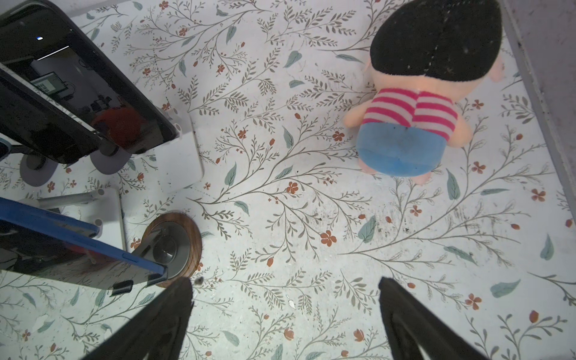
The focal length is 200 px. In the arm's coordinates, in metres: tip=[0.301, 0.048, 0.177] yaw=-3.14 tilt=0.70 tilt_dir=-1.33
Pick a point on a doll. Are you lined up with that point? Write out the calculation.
Doll: at (435, 49)
Where the gripper would land, going straight down: (309, 245)
Offset right in the image ≈ 0.122 m
Offset up in the image ≈ 0.169 m
Image right, in the arm's axes = (cos(yaw), sin(yaw)) = (cos(-3.14), sin(-3.14)) = (-1.000, -0.002)
Image up, in the arm's axes = (-sin(yaw), cos(yaw)) = (0.002, -1.000)
Move = offset right × image right + offset up × image up = 0.122 × (-1.000, -0.002) + 0.169 × (0.002, -1.000) = (-0.122, -0.169) m
Target = tip + move = (0.301, 0.048) + (-0.122, -0.169) = (0.179, -0.121) m
Distance to move = √((-0.122)² + (-0.169)²) = 0.208 m
Lined up (within 0.02 m)? 0.208 ≥ 0.02, so no
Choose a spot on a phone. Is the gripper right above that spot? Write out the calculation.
Phone: at (49, 51)
Where the gripper would land, going straight down: (309, 245)
Offset right in the image ≈ -0.205 m
Offset up in the image ≈ 0.160 m
Image right, in the arm's axes = (cos(yaw), sin(yaw)) = (cos(-3.14), sin(-3.14)) = (-1.000, -0.002)
Image up, in the arm's axes = (-sin(yaw), cos(yaw)) = (0.002, -1.000)
Move = offset right × image right + offset up × image up = -0.205 × (-1.000, -0.002) + 0.160 × (0.002, -1.000) = (0.205, -0.160) m
Target = tip + move = (0.301, 0.048) + (0.205, -0.160) = (0.506, -0.112) m
Distance to move = √(0.205² + (-0.160)²) = 0.260 m
Lined up (within 0.02 m)? 0.260 ≥ 0.02, so no
